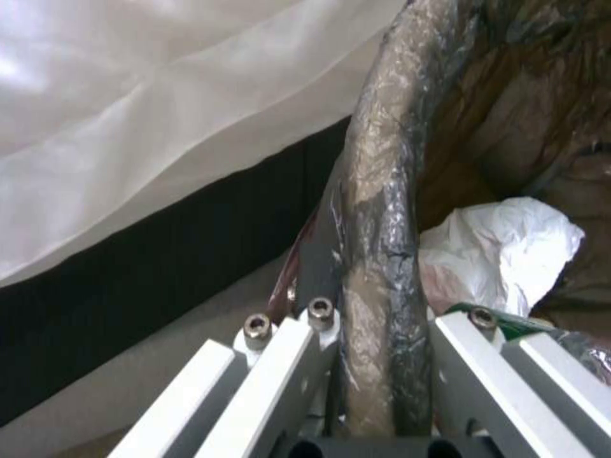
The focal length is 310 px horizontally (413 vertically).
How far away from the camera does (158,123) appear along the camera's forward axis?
0.165 meters

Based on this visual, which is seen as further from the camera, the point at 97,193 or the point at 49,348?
the point at 49,348

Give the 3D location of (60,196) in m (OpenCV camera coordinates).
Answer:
(-0.118, -0.013, 0.149)

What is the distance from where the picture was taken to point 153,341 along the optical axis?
0.359 meters

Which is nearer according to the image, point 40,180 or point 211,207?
point 40,180

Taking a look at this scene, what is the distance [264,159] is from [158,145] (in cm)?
14.6

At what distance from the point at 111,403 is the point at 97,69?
0.347m

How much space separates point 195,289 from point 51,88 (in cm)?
24.4

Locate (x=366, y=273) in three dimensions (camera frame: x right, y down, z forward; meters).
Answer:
(0.021, 0.011, 0.104)

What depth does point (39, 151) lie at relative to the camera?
0.136 meters

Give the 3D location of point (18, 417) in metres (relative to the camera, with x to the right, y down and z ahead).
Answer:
(-0.291, 0.143, 0.313)

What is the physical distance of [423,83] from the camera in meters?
0.120

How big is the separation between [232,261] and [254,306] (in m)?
0.078

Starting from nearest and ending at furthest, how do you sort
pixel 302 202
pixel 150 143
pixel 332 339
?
1. pixel 332 339
2. pixel 150 143
3. pixel 302 202

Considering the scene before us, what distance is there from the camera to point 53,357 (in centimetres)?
29.8

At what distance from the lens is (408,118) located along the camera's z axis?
0.116m

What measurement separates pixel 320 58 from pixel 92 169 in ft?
0.451

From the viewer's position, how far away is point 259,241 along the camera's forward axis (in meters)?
0.369

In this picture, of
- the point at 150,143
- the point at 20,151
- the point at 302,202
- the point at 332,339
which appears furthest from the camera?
the point at 302,202

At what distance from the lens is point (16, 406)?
0.304 metres

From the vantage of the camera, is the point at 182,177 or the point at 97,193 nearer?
the point at 97,193

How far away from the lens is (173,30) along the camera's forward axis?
0.145 metres

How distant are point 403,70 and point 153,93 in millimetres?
120
